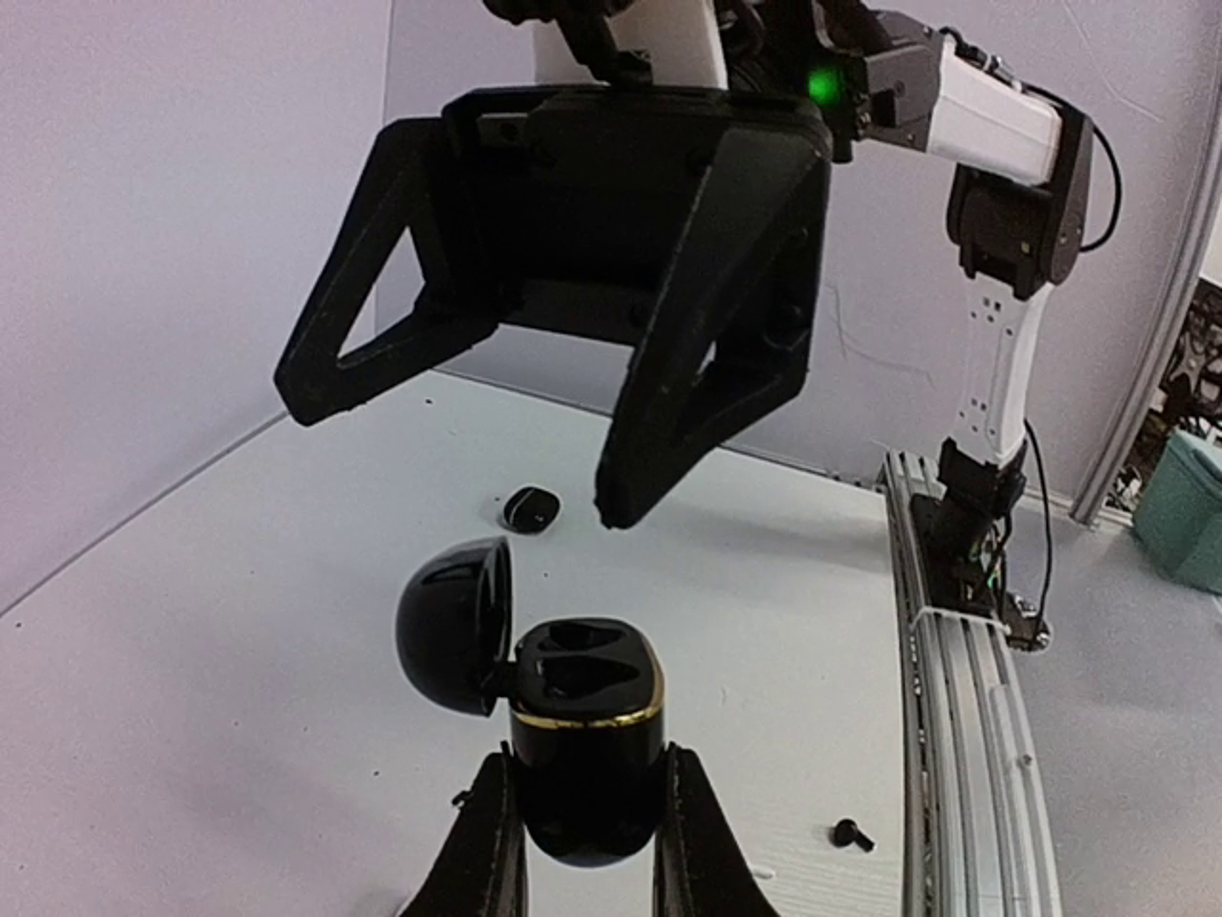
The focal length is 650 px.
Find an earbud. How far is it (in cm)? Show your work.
Pixel: (531, 509)
Edge pixels: (508, 500), (553, 522)
Apparent size = sqrt((553 - 508)^2 + (522 - 500)^2) = 50 px
True size: about 4.7 cm
Distance from the camera = focal length * true size / apparent size = 650 * 4.7 / 50 = 61.1 cm
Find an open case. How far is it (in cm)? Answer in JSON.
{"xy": [583, 736], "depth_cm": 8.0}
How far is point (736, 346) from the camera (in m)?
0.143
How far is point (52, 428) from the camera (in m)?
0.428
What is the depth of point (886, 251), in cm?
68.2
